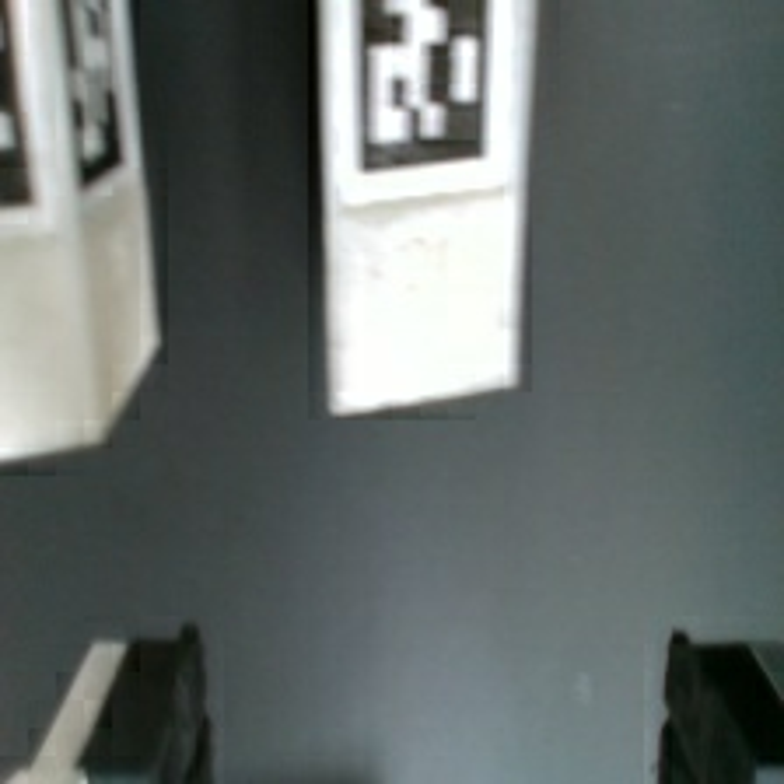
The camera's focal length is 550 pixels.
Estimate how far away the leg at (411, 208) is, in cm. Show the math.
Actual span ≈ 3.1 cm
Edges: (323, 208), (523, 208)
Span in pixels = 523 - 323 = 200 px
Depth = focal length · actual span / span in pixels = 550 · 3.1 / 200 = 8.5 cm
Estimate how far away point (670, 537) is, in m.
0.14
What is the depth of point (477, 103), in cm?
8.3
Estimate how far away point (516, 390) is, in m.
0.13
